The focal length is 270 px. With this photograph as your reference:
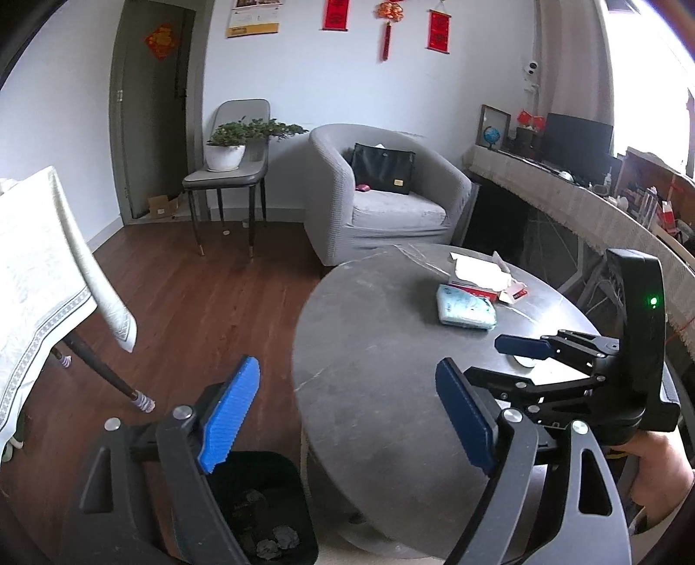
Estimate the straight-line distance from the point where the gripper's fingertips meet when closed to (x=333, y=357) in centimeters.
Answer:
11.5

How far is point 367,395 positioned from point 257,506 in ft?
1.72

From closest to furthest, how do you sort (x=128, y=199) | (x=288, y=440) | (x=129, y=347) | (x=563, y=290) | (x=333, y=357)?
(x=333, y=357) < (x=129, y=347) < (x=288, y=440) < (x=563, y=290) < (x=128, y=199)

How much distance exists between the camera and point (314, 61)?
3.625ft

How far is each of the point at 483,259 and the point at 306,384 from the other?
391 millimetres

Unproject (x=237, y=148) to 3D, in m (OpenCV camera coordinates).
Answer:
(-0.533, -0.689, 1.113)

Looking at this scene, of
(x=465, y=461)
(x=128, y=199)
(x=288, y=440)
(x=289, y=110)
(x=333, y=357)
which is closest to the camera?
(x=465, y=461)

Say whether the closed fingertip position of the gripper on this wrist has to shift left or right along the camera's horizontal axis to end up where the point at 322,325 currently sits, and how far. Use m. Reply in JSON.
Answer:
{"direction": "left", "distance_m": 0.024}

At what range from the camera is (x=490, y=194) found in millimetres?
1375

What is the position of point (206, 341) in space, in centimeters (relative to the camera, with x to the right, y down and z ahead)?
(-49.8, 19.2, 85.1)

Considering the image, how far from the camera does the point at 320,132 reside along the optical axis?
43.16 inches

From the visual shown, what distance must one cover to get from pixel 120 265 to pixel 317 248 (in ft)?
3.93

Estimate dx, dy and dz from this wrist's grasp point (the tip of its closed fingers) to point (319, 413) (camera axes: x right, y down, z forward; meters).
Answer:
(-0.020, 0.064, 0.063)

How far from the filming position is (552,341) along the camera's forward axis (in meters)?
0.17

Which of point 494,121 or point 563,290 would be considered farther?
point 494,121

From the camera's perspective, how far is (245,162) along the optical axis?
1303 millimetres

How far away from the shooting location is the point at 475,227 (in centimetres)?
150.5

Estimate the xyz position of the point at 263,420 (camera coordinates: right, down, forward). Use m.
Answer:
(-0.231, 0.369, 0.658)

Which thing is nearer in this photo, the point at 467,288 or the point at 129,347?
the point at 467,288

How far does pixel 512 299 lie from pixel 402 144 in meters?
1.24

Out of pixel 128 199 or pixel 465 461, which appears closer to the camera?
pixel 465 461

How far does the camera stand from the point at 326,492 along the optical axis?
422mm

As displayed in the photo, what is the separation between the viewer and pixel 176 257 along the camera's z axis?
4.152 ft

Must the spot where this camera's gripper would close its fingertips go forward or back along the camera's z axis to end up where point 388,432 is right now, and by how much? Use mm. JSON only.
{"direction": "forward", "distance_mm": 54}

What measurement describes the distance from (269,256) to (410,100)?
4.036 ft

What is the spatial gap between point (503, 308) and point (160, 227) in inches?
79.99

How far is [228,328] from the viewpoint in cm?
91.8
